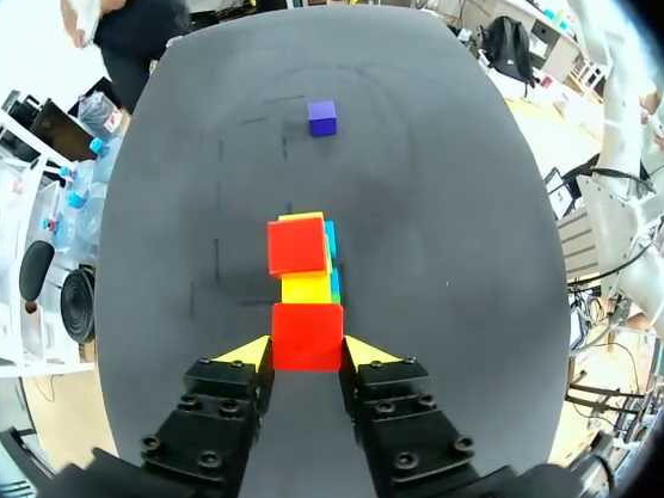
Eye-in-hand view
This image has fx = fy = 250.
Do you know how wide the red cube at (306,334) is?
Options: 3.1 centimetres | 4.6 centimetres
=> 3.1 centimetres
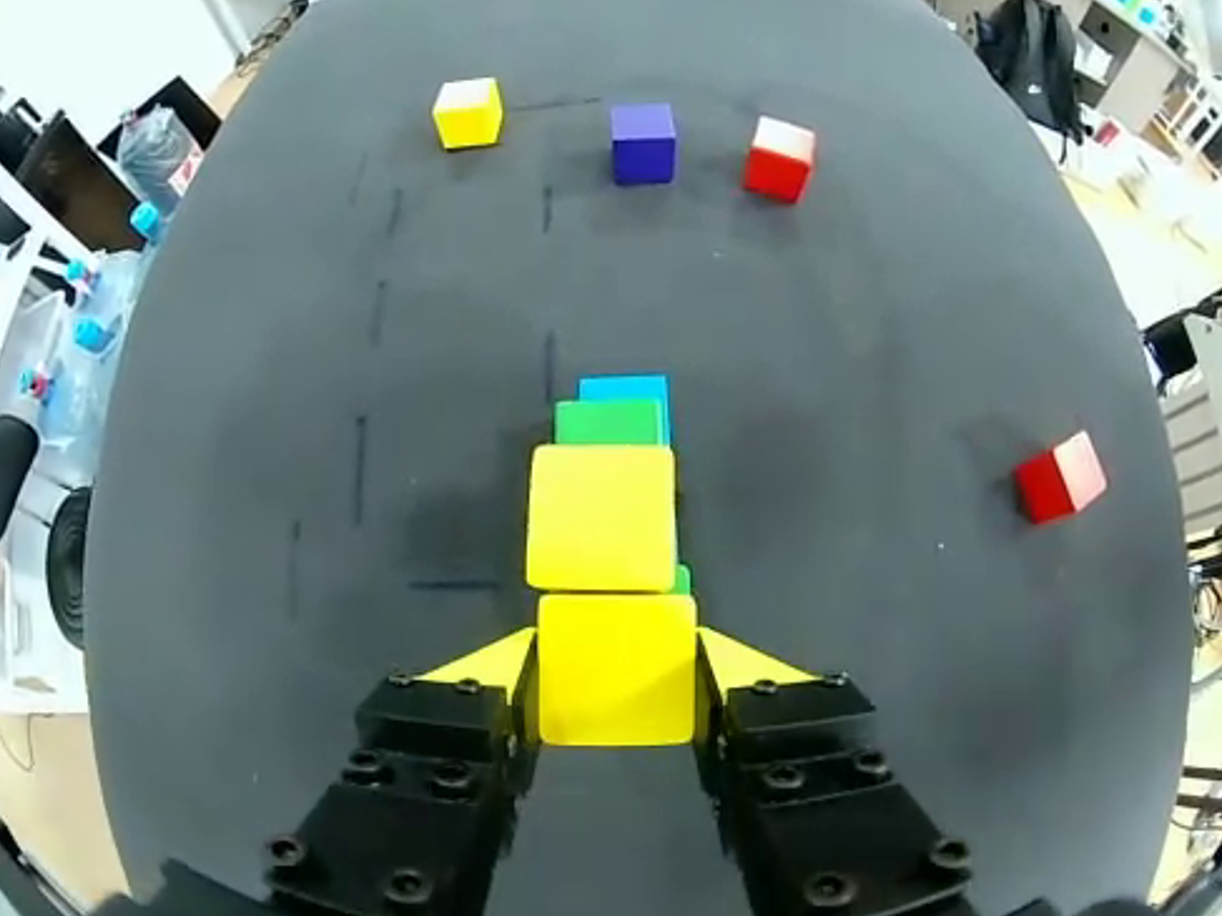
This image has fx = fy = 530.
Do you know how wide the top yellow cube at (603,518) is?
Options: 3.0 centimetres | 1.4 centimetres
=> 3.0 centimetres
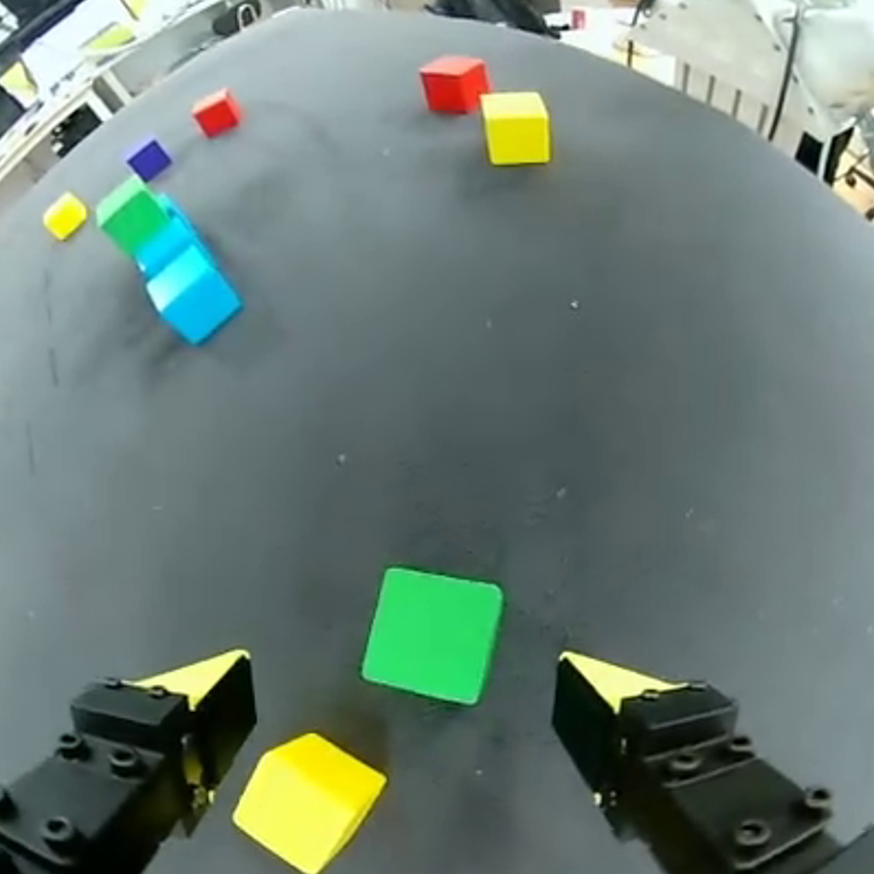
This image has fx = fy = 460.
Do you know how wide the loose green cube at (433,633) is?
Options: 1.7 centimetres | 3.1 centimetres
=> 3.1 centimetres
